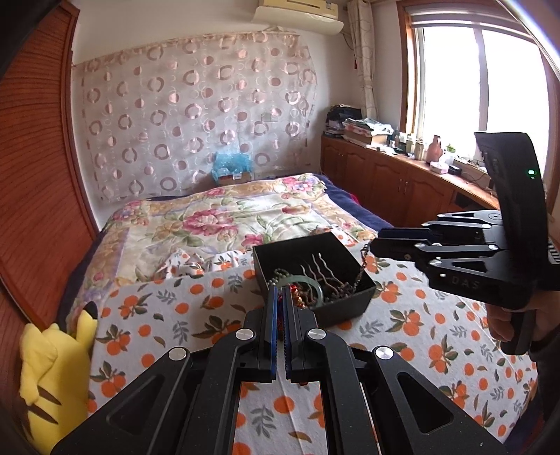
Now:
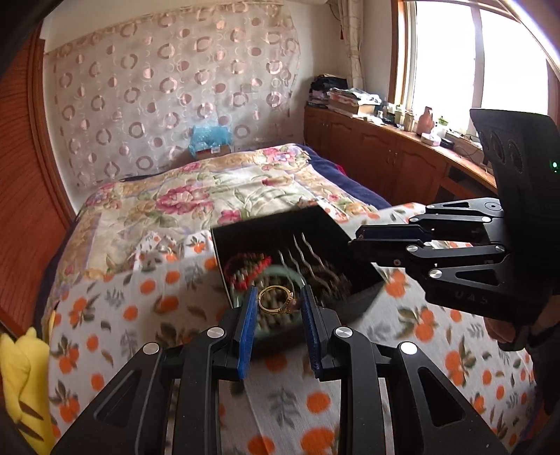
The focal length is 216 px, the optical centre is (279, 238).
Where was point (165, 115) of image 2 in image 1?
[189, 139]
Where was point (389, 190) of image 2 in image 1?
[400, 219]
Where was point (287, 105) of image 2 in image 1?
[305, 134]
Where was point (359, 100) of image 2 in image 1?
[372, 130]
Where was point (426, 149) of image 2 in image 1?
[434, 178]
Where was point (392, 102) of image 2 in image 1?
[403, 131]
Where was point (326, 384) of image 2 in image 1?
hidden
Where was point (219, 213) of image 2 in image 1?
[243, 236]
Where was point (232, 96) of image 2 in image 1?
[253, 124]
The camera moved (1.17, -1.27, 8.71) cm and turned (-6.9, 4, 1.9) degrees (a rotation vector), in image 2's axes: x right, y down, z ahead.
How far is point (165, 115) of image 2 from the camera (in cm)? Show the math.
Match in image 1: (189, 139)
Lens distortion: too large to triangulate
Depth ≈ 141.4 cm
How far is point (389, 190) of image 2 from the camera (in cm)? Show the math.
Match in image 1: (400, 219)
Lens distortion: too large to triangulate
Depth ≈ 139.0 cm
